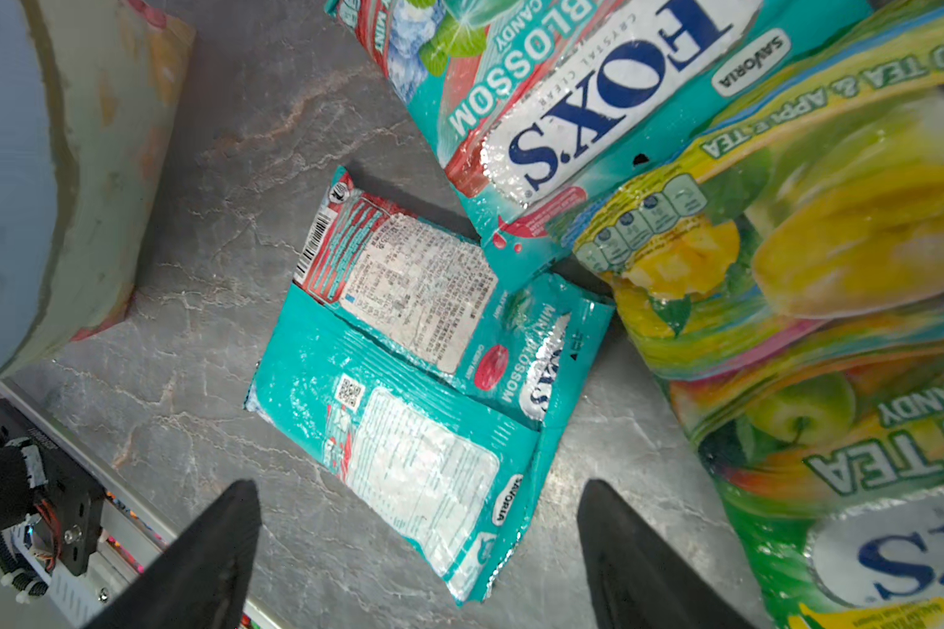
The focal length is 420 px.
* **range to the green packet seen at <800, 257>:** 11cm
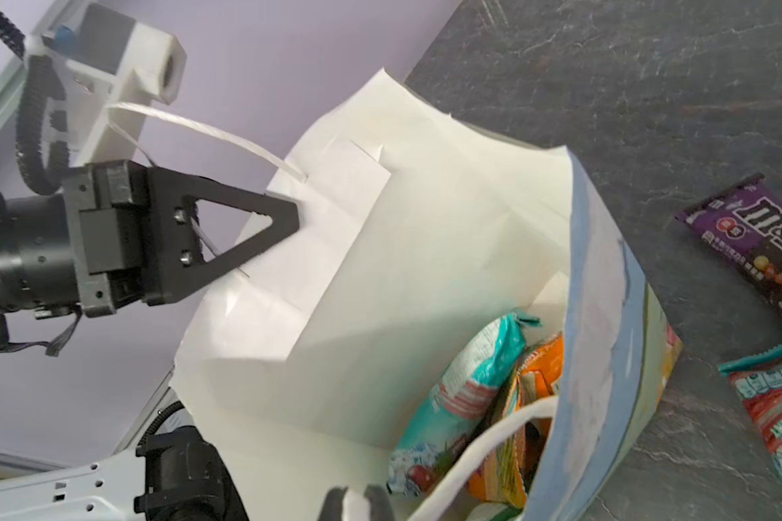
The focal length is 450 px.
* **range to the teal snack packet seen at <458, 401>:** 30cm
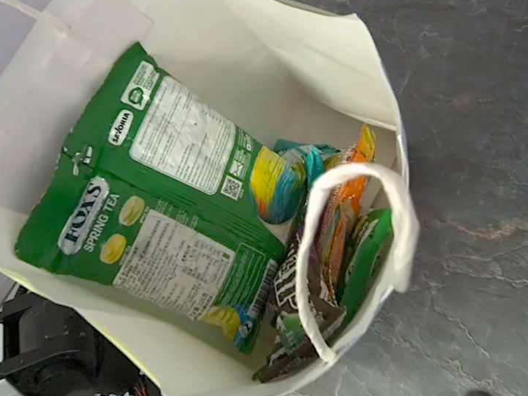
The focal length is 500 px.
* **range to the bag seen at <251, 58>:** 33cm
